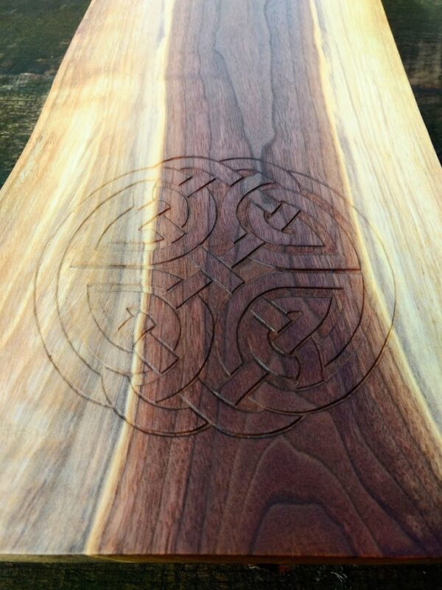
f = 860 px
### Out of pixel (216, 77) and the carved celtic knot located at (214, 299), which one is the farther away?
pixel (216, 77)

### How far do you reckon the carved celtic knot located at (214, 299) is from pixel (216, 77) (inches)? Roughly is fine. Write numbers in words.
seven inches

### What's the camera's distance to pixel (313, 426) (inches)? Roughly is fine. Write numbers in words.
fifteen inches

